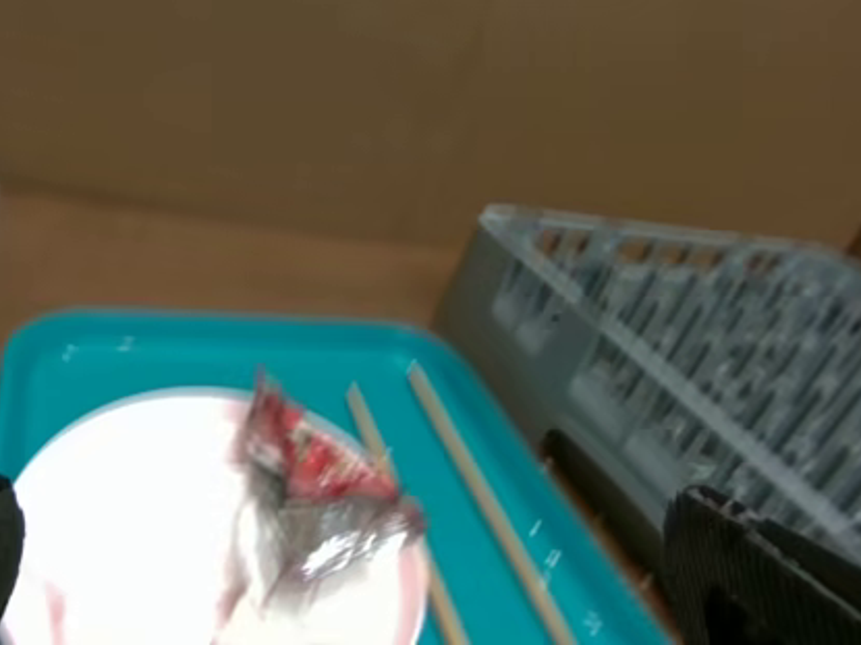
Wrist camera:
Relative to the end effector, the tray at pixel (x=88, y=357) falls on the left.
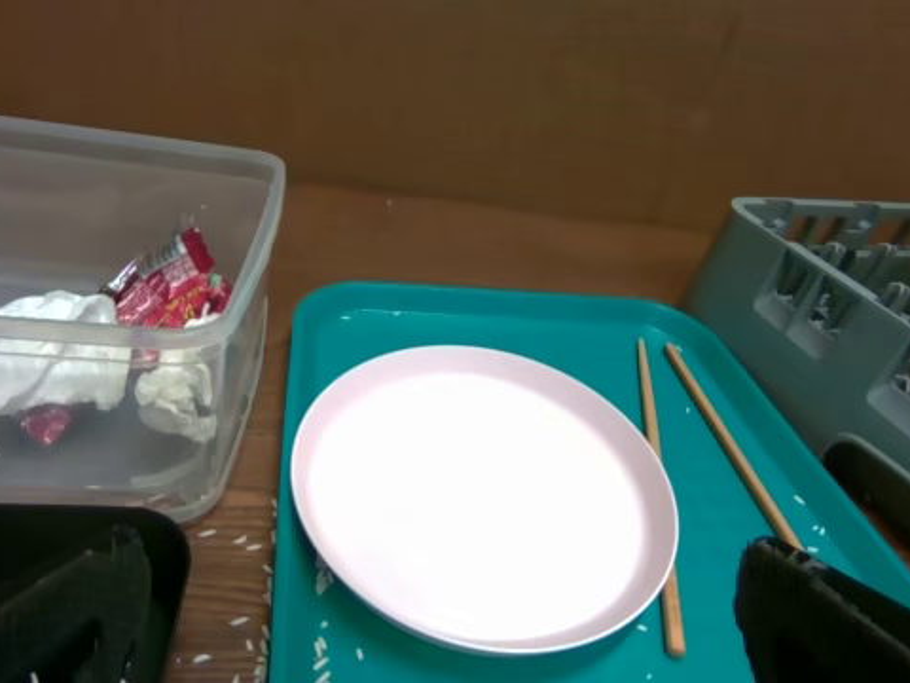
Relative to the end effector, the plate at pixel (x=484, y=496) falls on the right.
